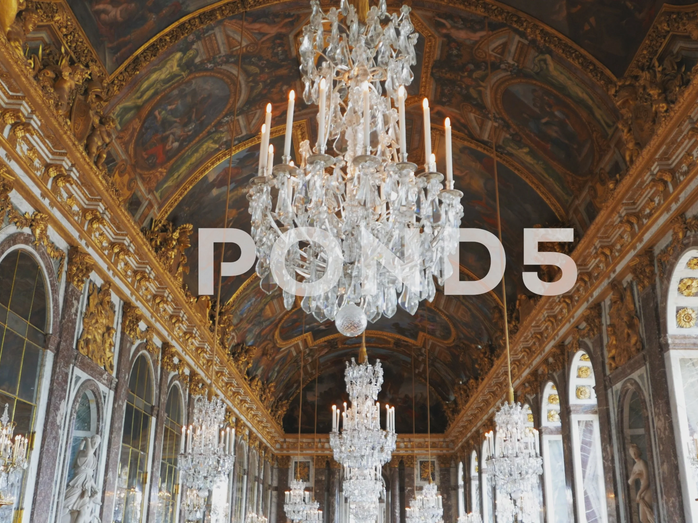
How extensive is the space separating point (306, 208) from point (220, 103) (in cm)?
712

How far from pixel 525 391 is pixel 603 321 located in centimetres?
587

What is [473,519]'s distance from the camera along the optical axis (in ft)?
65.7

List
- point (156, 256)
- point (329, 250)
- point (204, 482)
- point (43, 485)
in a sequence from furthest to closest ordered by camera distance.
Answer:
point (156, 256) > point (204, 482) > point (43, 485) > point (329, 250)

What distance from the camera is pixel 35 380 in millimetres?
9355

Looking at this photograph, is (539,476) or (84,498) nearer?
(84,498)

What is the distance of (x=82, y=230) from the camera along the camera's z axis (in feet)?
35.7

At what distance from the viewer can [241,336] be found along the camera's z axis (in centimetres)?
2274

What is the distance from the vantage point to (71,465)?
10.4 meters

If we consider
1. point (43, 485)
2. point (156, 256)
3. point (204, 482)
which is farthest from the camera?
point (156, 256)

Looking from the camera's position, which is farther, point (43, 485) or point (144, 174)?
point (144, 174)

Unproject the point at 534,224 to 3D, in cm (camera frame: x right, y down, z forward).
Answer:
(411, -83, 1534)

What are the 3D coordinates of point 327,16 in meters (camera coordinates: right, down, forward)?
(-0.23, -2.63, 7.52)

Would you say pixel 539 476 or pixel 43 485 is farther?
pixel 539 476

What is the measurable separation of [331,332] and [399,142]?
23.0 meters

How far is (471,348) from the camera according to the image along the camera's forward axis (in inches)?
979

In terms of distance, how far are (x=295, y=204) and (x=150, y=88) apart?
6.01 m

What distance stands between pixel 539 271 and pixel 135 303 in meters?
8.72

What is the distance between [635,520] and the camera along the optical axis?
10.4 m

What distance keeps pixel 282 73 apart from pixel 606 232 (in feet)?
21.4

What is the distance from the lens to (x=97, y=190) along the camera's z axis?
1064 centimetres

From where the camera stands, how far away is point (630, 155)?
10.2m

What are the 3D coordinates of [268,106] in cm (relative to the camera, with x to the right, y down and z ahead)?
(-78, -150, 682)
